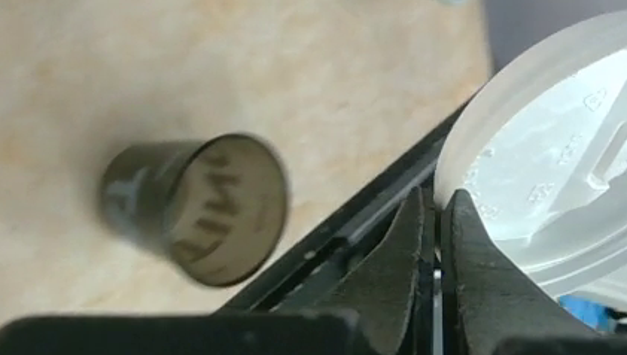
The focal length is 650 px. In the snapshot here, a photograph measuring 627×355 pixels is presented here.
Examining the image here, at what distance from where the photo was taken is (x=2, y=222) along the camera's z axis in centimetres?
39.3

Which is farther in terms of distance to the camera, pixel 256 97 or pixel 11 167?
pixel 256 97

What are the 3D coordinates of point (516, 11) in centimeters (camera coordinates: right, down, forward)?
(26.8, -22.0, 81.1)

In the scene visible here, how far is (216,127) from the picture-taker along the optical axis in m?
0.490

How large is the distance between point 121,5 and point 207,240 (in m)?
0.156

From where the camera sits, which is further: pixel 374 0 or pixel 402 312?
pixel 374 0

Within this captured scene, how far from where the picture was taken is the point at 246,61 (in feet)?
1.645

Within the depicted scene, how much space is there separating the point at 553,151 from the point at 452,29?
0.585m

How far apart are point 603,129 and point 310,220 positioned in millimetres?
428

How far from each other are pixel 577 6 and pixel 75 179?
61.5 centimetres

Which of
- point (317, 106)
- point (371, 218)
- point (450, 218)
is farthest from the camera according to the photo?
point (371, 218)

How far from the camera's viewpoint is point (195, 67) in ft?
1.540

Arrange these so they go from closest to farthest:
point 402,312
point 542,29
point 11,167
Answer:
point 402,312, point 11,167, point 542,29

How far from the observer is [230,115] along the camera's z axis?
19.58 inches

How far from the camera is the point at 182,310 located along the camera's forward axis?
51.4cm

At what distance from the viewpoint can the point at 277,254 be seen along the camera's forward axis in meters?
0.552

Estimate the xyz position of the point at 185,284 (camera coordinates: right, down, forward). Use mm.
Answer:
(-87, 74, 488)

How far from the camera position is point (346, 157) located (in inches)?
23.67

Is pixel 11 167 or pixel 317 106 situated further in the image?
pixel 317 106

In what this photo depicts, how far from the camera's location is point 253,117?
0.514 meters

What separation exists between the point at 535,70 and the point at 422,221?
0.048 meters

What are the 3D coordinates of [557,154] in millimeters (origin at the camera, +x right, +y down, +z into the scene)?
(64, -6, 161)

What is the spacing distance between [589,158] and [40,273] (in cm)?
34.3
